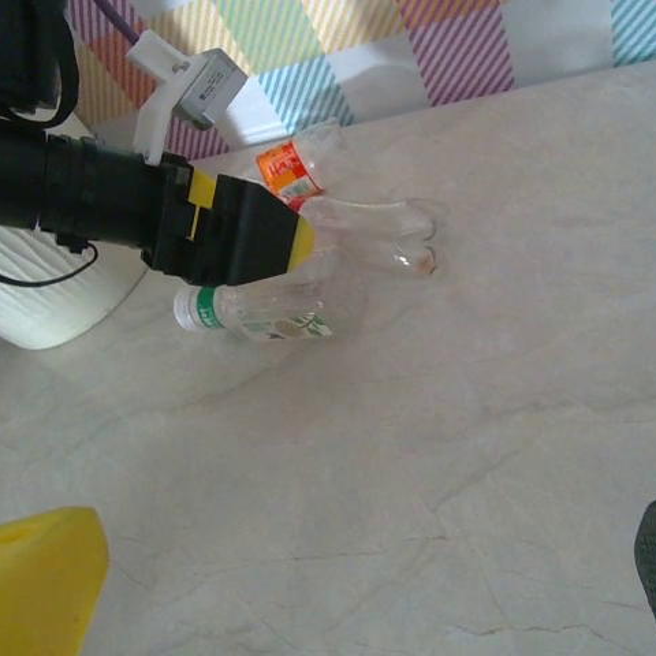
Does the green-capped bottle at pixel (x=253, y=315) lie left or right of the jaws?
left

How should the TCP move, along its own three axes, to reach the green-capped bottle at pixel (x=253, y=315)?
left by 8.7 cm, down by 10.0 cm, forward by 30.9 cm

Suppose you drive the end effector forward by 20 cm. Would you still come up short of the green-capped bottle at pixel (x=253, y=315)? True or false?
true

